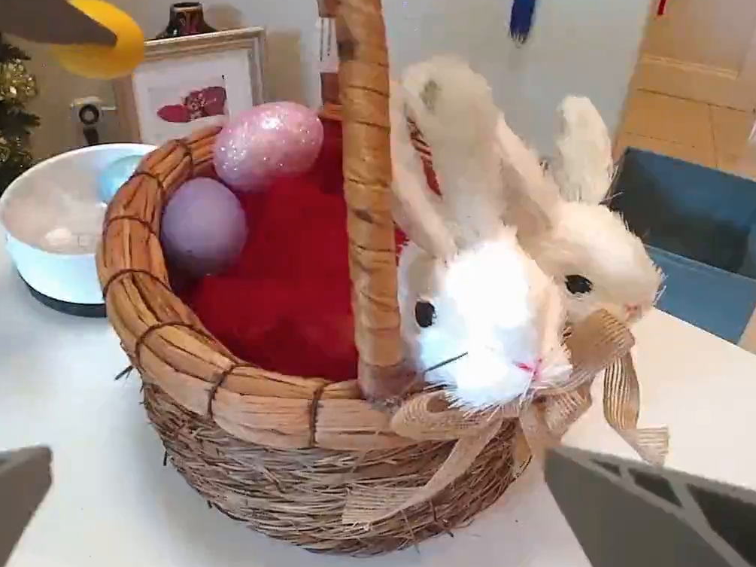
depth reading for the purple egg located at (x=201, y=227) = 33.8 cm
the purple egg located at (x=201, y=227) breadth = 4.1 cm
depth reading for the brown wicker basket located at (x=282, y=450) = 25.8 cm
